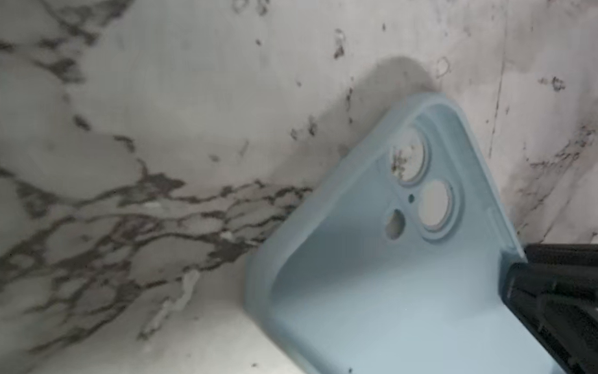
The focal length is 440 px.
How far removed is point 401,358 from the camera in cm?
12.4

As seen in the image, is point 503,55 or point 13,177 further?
point 503,55

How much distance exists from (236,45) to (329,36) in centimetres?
2.3

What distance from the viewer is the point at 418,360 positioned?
128mm

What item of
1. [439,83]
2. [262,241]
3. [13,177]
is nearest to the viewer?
[13,177]

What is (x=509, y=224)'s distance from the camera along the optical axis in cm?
13.5

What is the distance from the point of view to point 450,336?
0.438 ft

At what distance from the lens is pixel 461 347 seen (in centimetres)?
13.7

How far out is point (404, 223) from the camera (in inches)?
4.78

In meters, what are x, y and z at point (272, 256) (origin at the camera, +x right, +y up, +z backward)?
(-0.005, -0.015, -0.102)

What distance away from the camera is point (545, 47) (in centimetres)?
15.0

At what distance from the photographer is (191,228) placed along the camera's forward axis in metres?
0.097

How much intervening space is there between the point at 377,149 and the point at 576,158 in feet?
0.364

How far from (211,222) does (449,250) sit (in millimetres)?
73

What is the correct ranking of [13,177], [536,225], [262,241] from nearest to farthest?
[13,177]
[262,241]
[536,225]

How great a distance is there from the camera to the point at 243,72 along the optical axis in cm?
10.0

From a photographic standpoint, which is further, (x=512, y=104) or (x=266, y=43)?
(x=512, y=104)

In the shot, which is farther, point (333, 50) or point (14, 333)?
point (333, 50)

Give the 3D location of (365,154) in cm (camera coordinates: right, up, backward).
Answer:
(1.8, 0.7, -11.1)

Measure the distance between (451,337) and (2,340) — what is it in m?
0.113

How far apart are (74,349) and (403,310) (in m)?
0.079

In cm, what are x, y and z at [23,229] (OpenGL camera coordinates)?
(-4.4, -0.7, -8.5)
